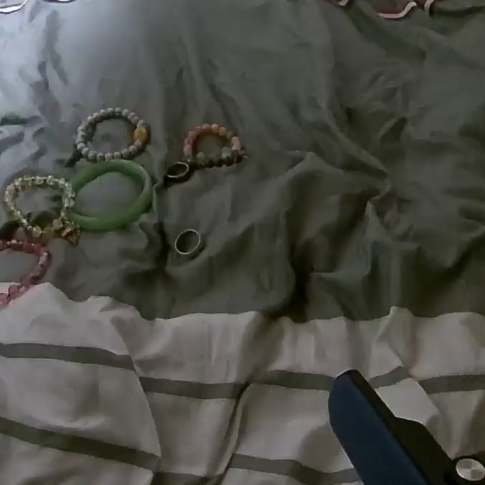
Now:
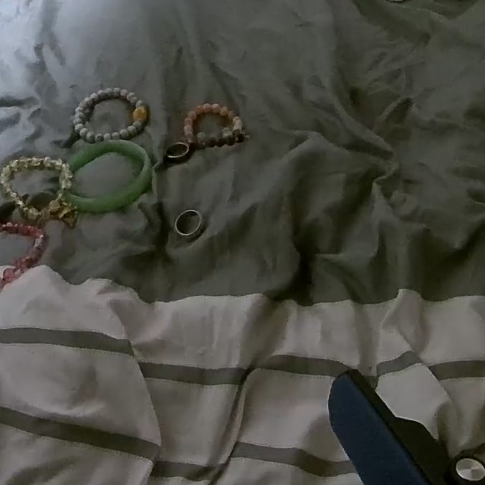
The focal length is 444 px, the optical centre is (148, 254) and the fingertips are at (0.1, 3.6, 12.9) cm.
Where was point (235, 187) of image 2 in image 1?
[233, 207]
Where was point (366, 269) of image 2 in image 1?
[360, 287]
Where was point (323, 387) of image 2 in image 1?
[317, 401]
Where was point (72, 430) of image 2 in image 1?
[76, 442]
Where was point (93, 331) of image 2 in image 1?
[96, 347]
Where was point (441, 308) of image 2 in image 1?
[432, 324]
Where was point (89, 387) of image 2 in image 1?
[92, 401]
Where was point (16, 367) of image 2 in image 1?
[21, 381]
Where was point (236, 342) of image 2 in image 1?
[233, 358]
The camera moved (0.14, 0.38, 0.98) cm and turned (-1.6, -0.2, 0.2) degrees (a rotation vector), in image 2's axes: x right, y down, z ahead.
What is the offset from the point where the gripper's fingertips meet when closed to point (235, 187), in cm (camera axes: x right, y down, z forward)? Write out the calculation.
Match in image 1: (233, 207)
Lens distortion: small
With the camera's turn undone = (233, 207) rotated by (1.6, 0.2, -0.2) degrees = (235, 194)
Shift in y = 194 - 187 = 7 px, too small to triangulate
Depth: about 30.5 cm
Right of the camera: about 6.1 cm
Down from the camera: about -4.7 cm
From the fingertips = (right, down, depth) - fingertips = (6.1, -4.7, 30.5) - (0.1, 3.6, 12.9) = (6.0, -8.3, 17.6) cm
Between the fingers? no
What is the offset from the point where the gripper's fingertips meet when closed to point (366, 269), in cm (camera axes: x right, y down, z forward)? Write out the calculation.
Match in image 1: (360, 287)
Lens distortion: too large to triangulate
Depth: about 24.5 cm
Right of the camera: about 13.1 cm
Down from the camera: about 0.9 cm
From the fingertips = (right, down, depth) - fingertips = (13.1, 0.9, 24.5) - (0.1, 3.6, 12.9) = (13.0, -2.7, 11.6) cm
Between the fingers? no
